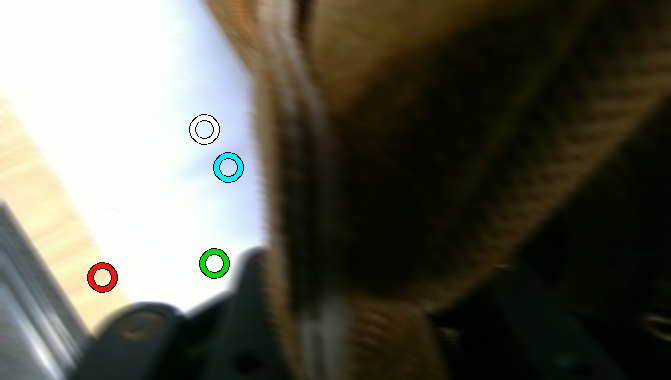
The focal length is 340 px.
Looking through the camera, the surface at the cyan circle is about 6.9 inches away.
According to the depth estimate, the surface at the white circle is 6.8 inches from the camera.
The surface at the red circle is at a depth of 7.9 inches.
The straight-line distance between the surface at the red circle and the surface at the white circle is 4.5 inches.
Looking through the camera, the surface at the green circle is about 7.3 inches away.
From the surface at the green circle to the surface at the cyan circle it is 2.1 inches.
